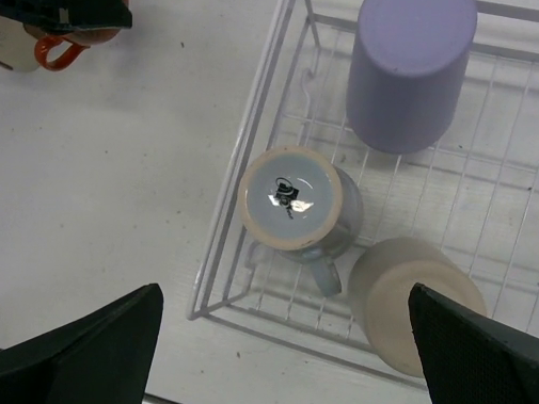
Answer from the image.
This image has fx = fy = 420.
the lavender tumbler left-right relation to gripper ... Right.
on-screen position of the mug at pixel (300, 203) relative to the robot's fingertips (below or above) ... Above.
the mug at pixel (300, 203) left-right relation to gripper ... Right.
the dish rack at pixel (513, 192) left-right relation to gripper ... Right.
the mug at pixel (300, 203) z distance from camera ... 10.4 inches.
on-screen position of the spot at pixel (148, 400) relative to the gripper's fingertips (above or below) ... Below.
